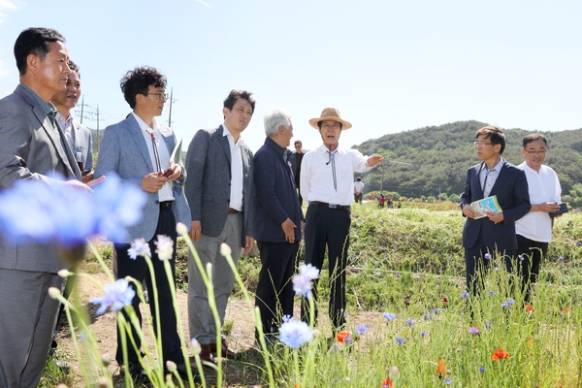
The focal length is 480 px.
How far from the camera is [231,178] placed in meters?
3.70

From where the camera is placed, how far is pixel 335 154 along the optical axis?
4.56 metres

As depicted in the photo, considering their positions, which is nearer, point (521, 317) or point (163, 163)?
point (521, 317)

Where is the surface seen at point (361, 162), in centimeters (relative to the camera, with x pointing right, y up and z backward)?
(70, 31, -471)

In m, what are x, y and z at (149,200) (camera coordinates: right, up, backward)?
(-0.89, -0.04, -2.99)

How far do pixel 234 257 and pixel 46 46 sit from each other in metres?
2.09

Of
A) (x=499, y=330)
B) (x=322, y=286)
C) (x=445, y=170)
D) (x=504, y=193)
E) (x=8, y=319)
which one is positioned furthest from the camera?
(x=445, y=170)

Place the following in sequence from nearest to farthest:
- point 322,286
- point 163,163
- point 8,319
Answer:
point 8,319 → point 163,163 → point 322,286

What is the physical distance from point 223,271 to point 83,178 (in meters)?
1.26

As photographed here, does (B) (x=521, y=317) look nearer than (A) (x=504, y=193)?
Yes

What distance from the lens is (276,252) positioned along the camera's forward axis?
3973mm

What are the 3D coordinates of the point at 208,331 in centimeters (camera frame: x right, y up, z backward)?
(-63, -104, -362)

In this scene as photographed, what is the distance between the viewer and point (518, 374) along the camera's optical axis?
2.32m

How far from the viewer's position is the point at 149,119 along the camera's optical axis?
3.18 metres

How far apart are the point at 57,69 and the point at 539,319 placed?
3004mm

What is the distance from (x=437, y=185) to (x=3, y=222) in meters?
75.5

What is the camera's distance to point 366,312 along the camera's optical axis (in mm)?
5465

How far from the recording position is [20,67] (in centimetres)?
220

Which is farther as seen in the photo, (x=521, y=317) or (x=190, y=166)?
(x=190, y=166)

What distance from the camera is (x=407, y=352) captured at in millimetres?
2035

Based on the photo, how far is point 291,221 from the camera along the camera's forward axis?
12.9 feet

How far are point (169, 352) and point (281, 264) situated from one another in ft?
4.06

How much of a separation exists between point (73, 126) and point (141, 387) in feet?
6.66
